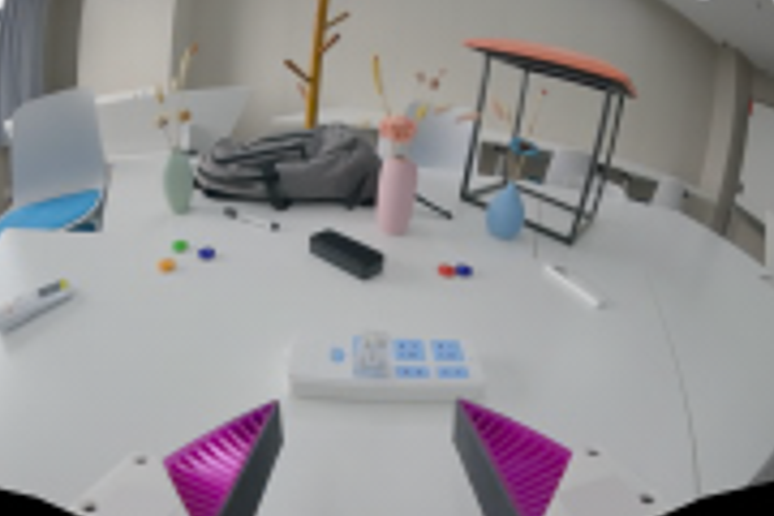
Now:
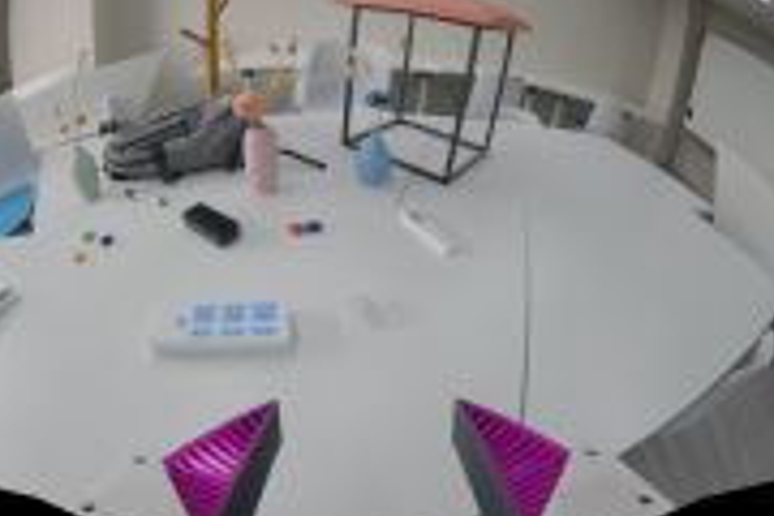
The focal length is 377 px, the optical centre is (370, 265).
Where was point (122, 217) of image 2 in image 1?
[223, 233]
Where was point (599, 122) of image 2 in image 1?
[664, 200]
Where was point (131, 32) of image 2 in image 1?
[208, 69]
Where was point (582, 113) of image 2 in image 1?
[646, 193]
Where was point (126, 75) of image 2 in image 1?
[212, 104]
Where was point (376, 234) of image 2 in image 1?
[526, 283]
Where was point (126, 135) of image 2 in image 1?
[229, 150]
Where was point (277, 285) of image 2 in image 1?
[441, 326]
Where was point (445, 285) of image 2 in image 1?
[606, 336]
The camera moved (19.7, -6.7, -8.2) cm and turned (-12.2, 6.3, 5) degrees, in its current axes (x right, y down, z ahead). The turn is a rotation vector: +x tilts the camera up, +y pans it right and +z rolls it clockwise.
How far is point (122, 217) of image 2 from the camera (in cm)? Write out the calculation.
Same point in image 1: (223, 233)
Lens distortion: too large to triangulate
Depth ≈ 72.2 cm
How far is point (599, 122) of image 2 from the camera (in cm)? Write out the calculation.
Same point in image 1: (664, 200)
Lens distortion: too large to triangulate
Depth ≈ 268.8 cm
